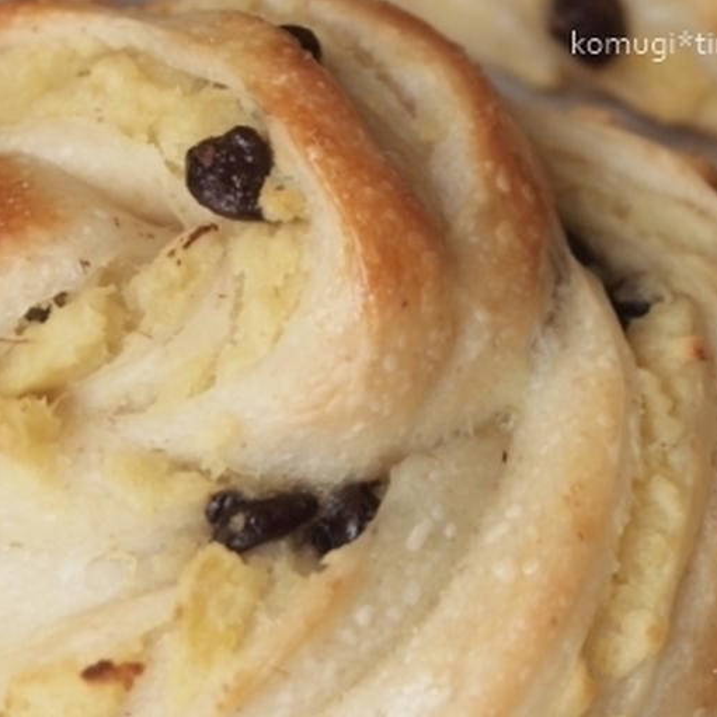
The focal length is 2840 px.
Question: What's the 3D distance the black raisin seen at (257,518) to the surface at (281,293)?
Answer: Best guess: 0.022 m.

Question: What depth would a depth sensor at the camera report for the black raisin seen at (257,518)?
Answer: Around 0.271 m.

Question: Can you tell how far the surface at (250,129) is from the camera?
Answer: Estimated at 0.283 m.

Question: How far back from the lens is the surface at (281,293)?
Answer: 0.276 m, roughly.

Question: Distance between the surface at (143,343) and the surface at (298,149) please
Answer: I get 0.024 m.

